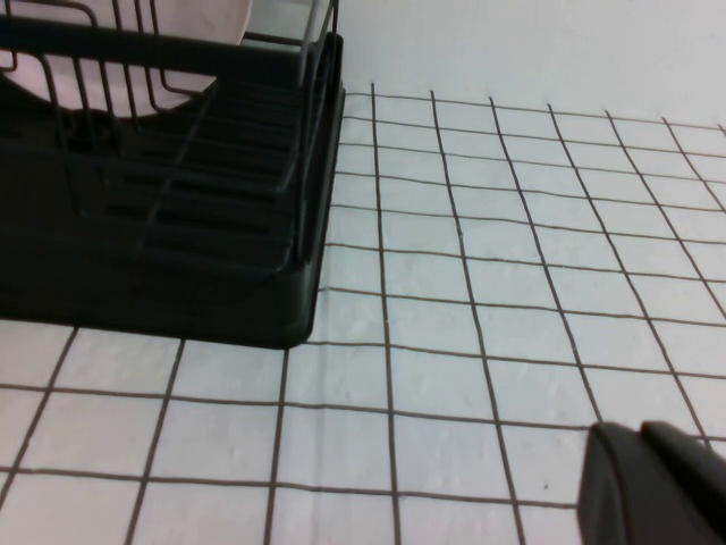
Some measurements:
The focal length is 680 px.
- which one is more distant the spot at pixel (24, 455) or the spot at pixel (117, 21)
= spot at pixel (117, 21)
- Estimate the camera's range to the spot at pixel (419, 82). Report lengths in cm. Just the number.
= 61.3
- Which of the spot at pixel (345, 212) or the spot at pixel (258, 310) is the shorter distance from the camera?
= spot at pixel (258, 310)
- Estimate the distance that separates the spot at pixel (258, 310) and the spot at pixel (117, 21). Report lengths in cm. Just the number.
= 25.4
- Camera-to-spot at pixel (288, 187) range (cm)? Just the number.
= 30.9
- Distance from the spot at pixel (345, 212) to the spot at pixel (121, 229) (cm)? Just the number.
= 16.3
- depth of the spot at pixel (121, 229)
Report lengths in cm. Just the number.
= 34.0
